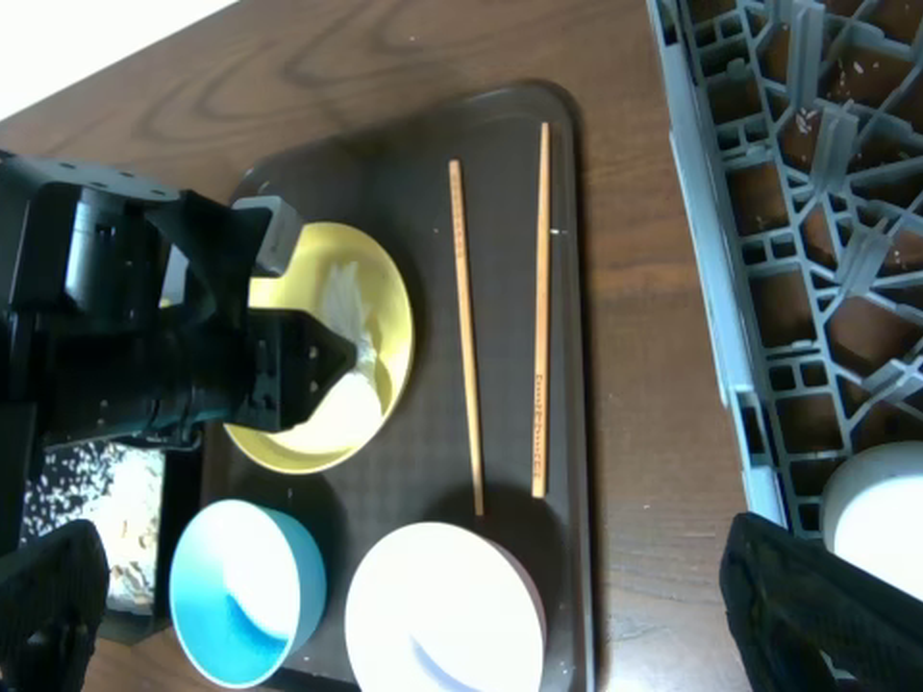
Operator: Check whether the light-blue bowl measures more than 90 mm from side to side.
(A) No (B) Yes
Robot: B
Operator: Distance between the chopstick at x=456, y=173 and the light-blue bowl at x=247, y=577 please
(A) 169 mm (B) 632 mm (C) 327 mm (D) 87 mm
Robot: C
